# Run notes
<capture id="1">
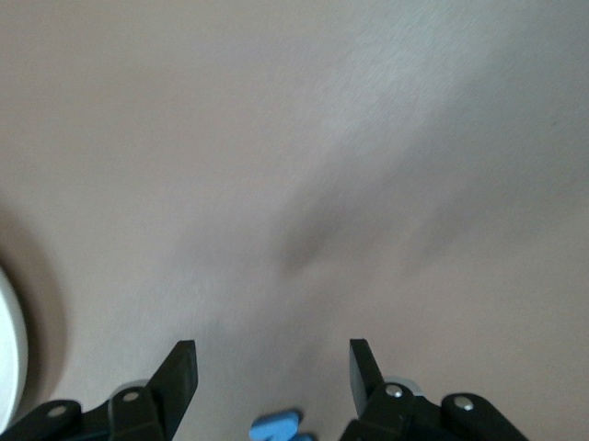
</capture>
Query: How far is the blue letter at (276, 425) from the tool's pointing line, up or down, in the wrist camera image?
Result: 7.6cm down
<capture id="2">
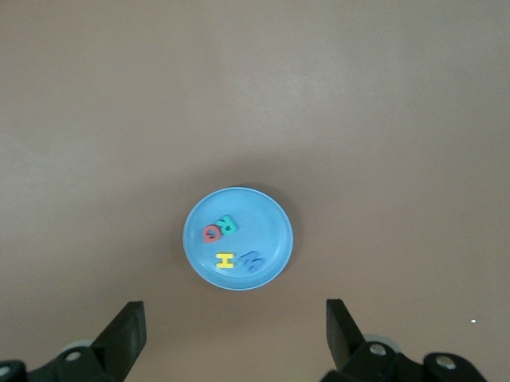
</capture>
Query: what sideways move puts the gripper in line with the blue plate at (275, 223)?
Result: 4.8cm to the right
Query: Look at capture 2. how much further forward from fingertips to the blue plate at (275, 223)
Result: 40.0cm
